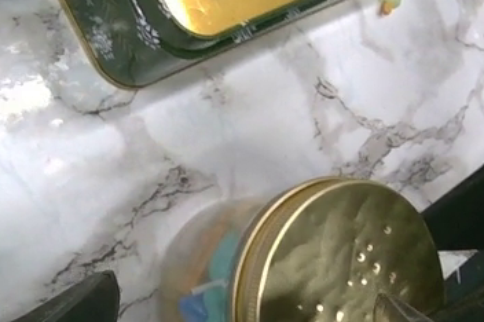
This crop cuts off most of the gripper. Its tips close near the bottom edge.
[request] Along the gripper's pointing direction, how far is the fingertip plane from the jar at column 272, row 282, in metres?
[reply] 0.007 m
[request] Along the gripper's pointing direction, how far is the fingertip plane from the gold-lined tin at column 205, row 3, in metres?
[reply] 0.127 m
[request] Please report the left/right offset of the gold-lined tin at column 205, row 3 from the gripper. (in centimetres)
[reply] Left: 1.8 cm
